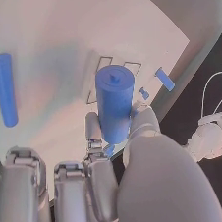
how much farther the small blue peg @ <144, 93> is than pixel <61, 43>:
0.149 m
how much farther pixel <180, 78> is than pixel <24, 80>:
0.364 m
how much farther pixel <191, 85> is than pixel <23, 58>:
0.556 m
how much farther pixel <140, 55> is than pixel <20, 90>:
0.095 m
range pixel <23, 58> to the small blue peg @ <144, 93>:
0.216 m
